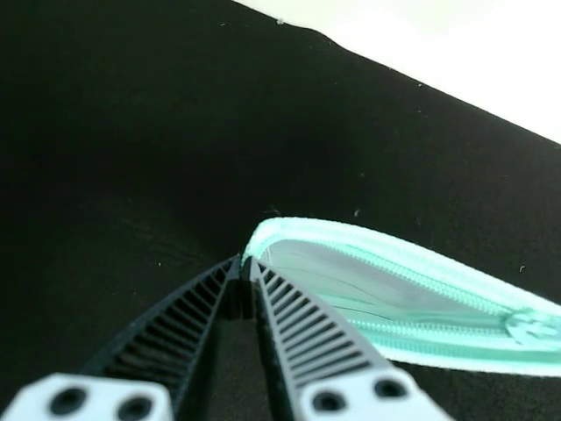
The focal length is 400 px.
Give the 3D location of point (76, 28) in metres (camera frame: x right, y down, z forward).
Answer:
(-0.179, -0.162, 0.367)

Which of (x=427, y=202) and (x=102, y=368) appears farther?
(x=427, y=202)

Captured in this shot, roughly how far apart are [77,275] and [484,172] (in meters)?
0.374

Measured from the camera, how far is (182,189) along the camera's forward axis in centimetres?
33.3

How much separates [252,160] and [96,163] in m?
0.128

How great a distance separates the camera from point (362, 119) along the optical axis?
388 millimetres

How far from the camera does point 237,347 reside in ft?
0.970

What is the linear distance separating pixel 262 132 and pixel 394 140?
5.07 inches

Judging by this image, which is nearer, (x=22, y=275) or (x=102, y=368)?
(x=102, y=368)

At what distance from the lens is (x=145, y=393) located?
0.071 meters

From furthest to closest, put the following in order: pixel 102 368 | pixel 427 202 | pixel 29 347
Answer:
pixel 427 202 → pixel 29 347 → pixel 102 368

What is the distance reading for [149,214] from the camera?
12.69 inches

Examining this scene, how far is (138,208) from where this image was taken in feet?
1.057

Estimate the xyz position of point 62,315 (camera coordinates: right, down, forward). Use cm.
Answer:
(-15.0, 7.9, 28.8)

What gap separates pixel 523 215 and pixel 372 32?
23.9 cm

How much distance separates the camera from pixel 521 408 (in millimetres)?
325

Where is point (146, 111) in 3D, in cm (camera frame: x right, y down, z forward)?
(-11.0, -8.2, 35.1)

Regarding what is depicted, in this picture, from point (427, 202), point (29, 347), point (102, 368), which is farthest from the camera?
point (427, 202)

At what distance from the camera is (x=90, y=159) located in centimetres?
32.8

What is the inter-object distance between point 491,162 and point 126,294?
0.357 meters

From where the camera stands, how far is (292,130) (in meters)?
0.370

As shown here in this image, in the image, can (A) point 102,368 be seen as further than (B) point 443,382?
No
